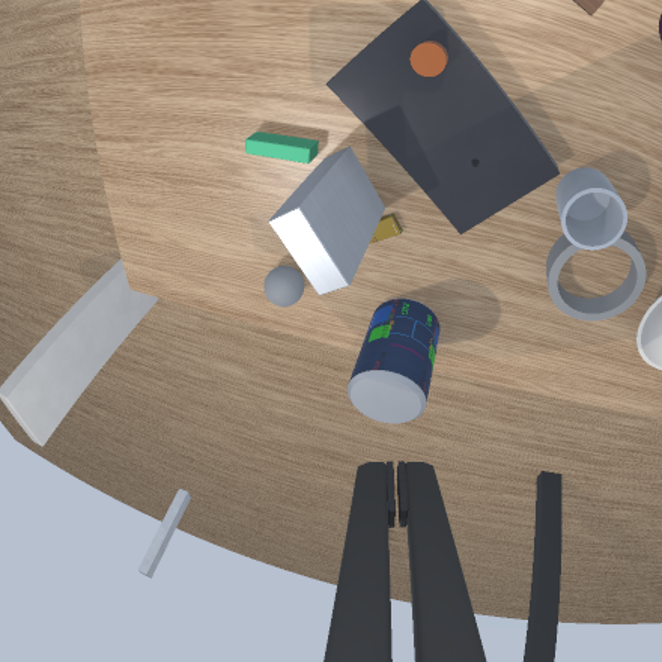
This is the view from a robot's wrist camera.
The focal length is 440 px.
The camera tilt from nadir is 47°.
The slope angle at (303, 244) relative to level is 0°.
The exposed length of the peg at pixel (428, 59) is 1.7 cm.
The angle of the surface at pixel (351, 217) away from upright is 0°.
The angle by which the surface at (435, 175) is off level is 0°.
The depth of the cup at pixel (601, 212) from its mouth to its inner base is 4.2 cm.
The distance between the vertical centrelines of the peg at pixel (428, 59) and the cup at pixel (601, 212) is 17.1 cm.
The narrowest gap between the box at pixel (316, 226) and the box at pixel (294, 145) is 0.7 cm.
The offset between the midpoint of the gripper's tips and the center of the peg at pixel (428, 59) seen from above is 5.6 cm.
